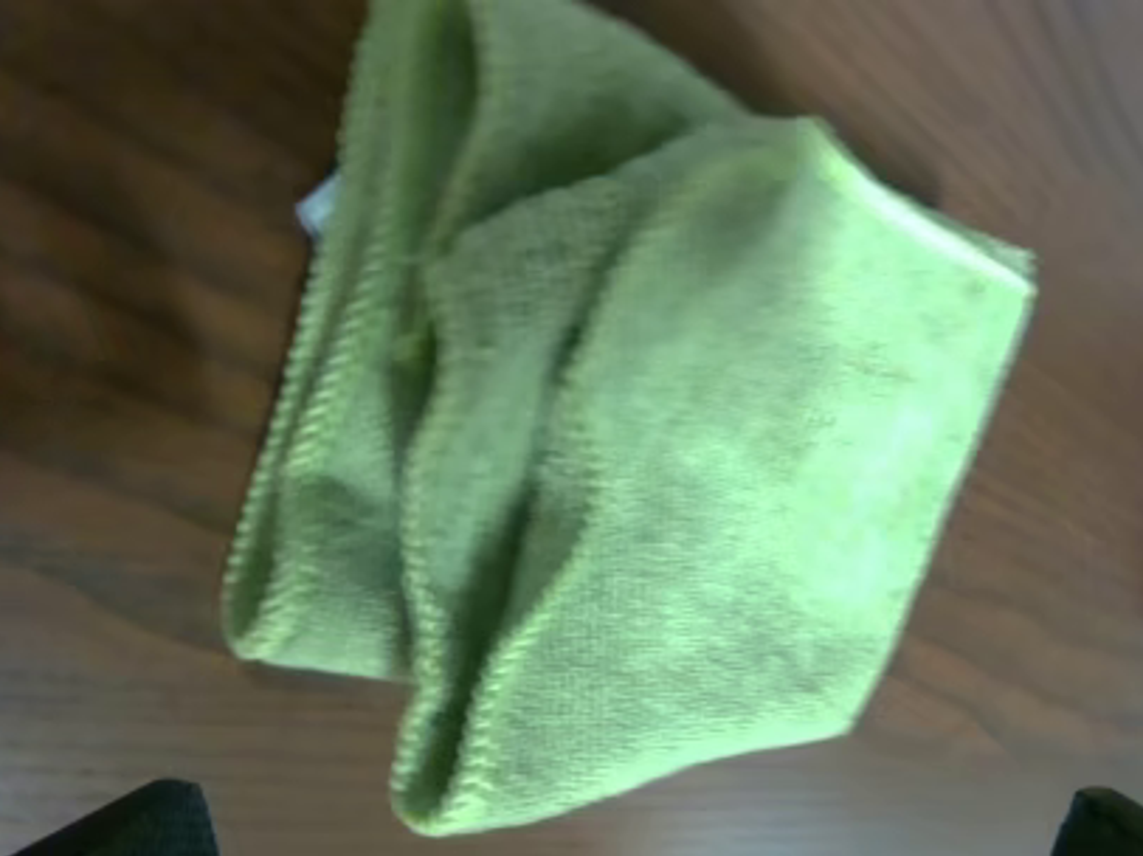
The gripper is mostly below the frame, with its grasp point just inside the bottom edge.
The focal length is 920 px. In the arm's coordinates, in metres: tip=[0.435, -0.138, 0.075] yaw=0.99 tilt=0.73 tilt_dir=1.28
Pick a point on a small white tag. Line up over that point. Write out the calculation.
Small white tag: at (319, 206)
Where the gripper would land: (345, 635)
Gap right in the image ~ 0.007 m (measured parallel to the ground, though from here the point appears left of the landing spot)
Gap up in the image ~ 0.066 m
Image right, in the arm's axes = (cos(yaw), sin(yaw)) = (cos(0.99), sin(0.99)) = (0.549, 0.836)
Image up, in the arm's axes = (-sin(yaw), cos(yaw)) = (-0.836, 0.549)
Move = gap right * image right + gap up * image up = 0.007 * (0.549, 0.836) + 0.066 * (-0.836, 0.549) = (-0.051, 0.042) m
Target = tip + move = (0.435, -0.138) + (-0.051, 0.042) = (0.384, -0.096) m
Length of the move = sqrt((-0.051)**2 + 0.042**2) = 0.066 m
Already lined up (within 0.02 m)? 0.066 >= 0.02, so no
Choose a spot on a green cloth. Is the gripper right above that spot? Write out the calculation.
Green cloth: at (651, 347)
Where the gripper would land: (345, 635)
Gap right in the image ~ 0.046 m
Gap up in the image ~ 0.045 m
Image right, in the arm's axes = (cos(yaw), sin(yaw)) = (cos(0.99), sin(0.99)) = (0.549, 0.836)
Image up, in the arm's axes = (-sin(yaw), cos(yaw)) = (-0.836, 0.549)
Move = gap right * image right + gap up * image up = 0.046 * (0.549, 0.836) + 0.045 * (-0.836, 0.549) = (-0.012, 0.063) m
Target = tip + move = (0.435, -0.138) + (-0.012, 0.063) = (0.423, -0.075) m
Length of the move = sqrt((-0.012)**2 + 0.063**2) = 0.064 m
Lined up (within 0.02 m)? 0.064 >= 0.02, so no
